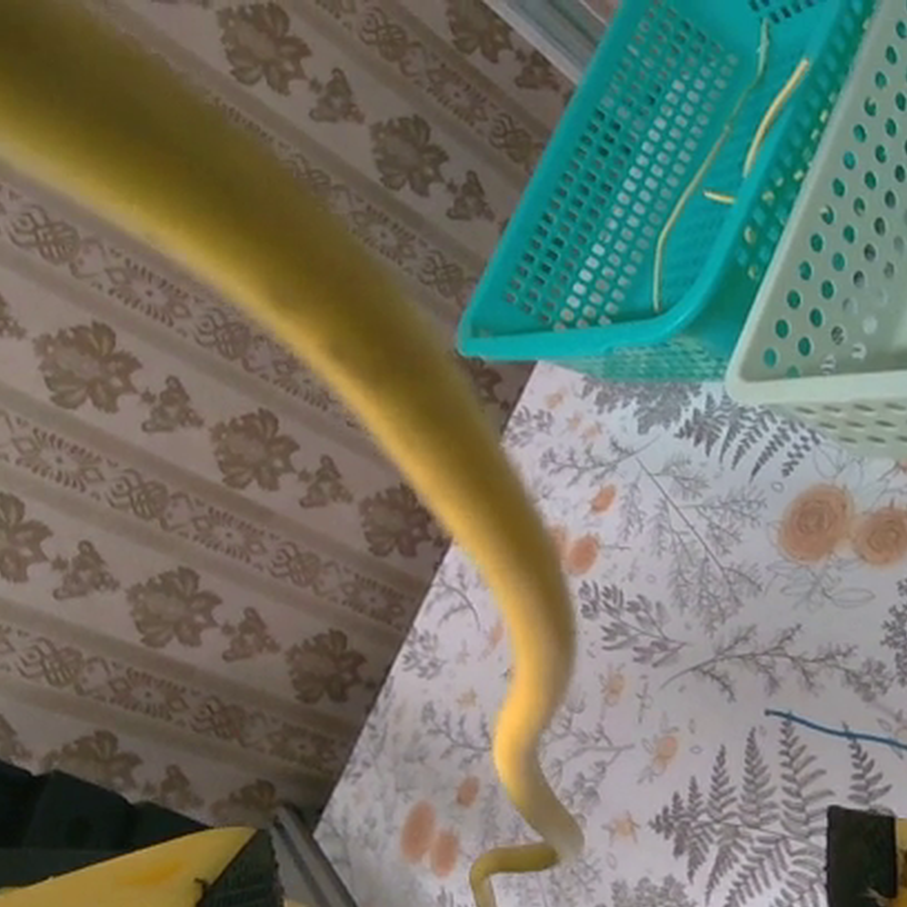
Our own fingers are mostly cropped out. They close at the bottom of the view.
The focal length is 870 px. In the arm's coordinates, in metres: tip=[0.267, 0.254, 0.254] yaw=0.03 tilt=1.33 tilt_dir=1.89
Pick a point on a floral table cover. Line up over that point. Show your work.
Floral table cover: pixel (756, 567)
Where the gripper would land: right of the image
Error right in the image ≈ -0.108 m
Error up in the image ≈ 0.242 m
Image right, in the arm's axes = (cos(yaw), sin(yaw)) = (cos(0.03), sin(0.03)) = (1.000, 0.030)
Image up, in the arm's axes = (-sin(yaw), cos(yaw)) = (-0.030, 1.000)
Move = error right × image right + error up × image up = -0.108 × (1.000, 0.030) + 0.242 × (-0.030, 1.000) = (-0.115, 0.239) m
New position = tip + move = (0.267, 0.254) + (-0.115, 0.239) = (0.152, 0.493) m
Length of the move = √((-0.115)² + 0.239²) = 0.265 m
Lined up to begin with (within 0.02 m)? 0.265 ≥ 0.02, so no
